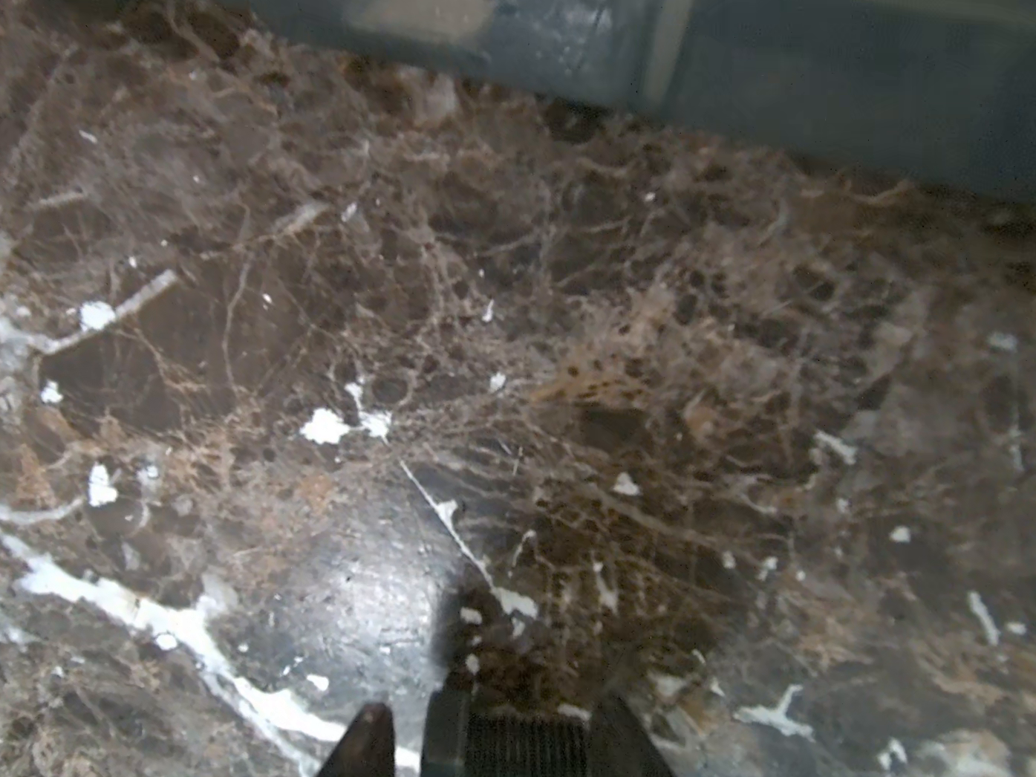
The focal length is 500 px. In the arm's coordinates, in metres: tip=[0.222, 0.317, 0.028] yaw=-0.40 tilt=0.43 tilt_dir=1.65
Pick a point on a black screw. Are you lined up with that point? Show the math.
Black screw: at (502, 753)
Going straight down, the gripper lands at: (507, 674)
Offset right in the picture ≈ 0.001 m
Offset up in the picture ≈ -0.008 m
Picture right, in the arm's axes = (cos(yaw), sin(yaw)) = (cos(-0.40), sin(-0.40)) = (0.921, -0.389)
Picture up, in the arm's axes = (-sin(yaw), cos(yaw)) = (0.389, 0.921)
Move = offset right × picture right + offset up × picture up = 0.001 × (0.921, -0.389) + (-0.008) × (0.389, 0.921) = (-0.002, -0.008) m
New position = tip + move = (0.222, 0.317) + (-0.002, -0.008) = (0.220, 0.309) m
Distance to move = √((-0.002)² + (-0.008)²) = 0.008 m
Lined up (within 0.02 m)? 0.008 < 0.02, so yes
